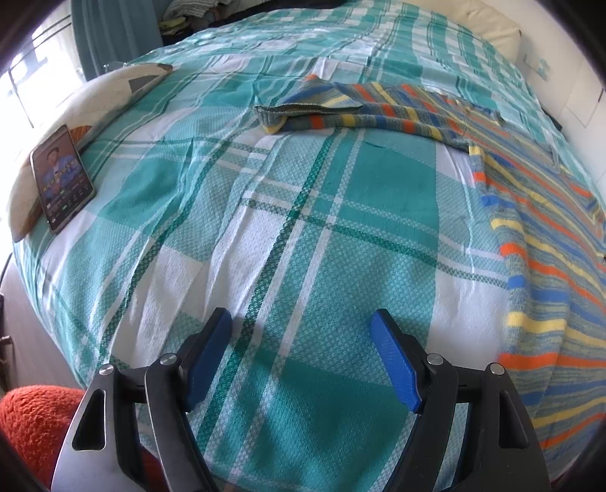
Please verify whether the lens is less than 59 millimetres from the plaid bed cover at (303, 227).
No.
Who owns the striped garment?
Can't tell from the photo.
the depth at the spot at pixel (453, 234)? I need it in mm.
142
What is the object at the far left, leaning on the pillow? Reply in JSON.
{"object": "smartphone"}
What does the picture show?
A gripper's two blue-tipped fingers reach toward a bed with a teal and white plaid cover, with a striped garment laid on it and a phone propped against a pillow.
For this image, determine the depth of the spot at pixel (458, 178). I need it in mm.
168
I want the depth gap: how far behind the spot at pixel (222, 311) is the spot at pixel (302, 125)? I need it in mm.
83
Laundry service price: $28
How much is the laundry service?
The laundry service costs $28.
